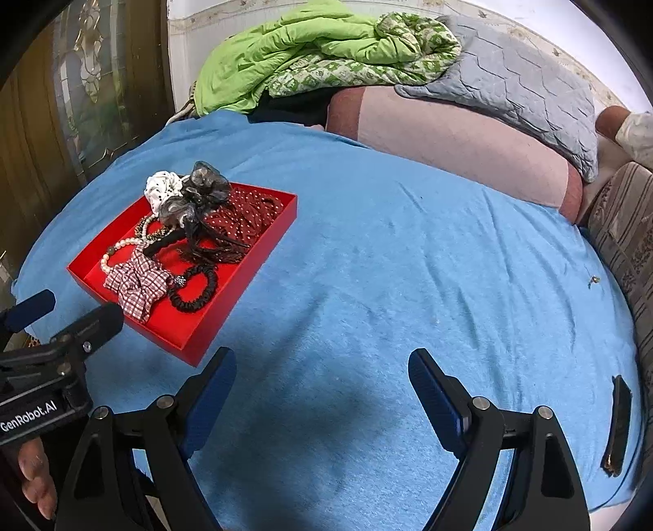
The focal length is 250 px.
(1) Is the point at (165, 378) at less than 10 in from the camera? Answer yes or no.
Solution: yes
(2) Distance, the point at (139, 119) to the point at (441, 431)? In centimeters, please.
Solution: approx. 134.6 cm
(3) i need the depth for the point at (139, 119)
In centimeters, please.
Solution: approx. 72.5 cm
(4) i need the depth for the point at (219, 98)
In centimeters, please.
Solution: approx. 57.5 cm
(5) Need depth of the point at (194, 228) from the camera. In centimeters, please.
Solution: approx. 25.4 cm
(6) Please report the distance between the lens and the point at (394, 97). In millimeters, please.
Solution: approx. 493 mm
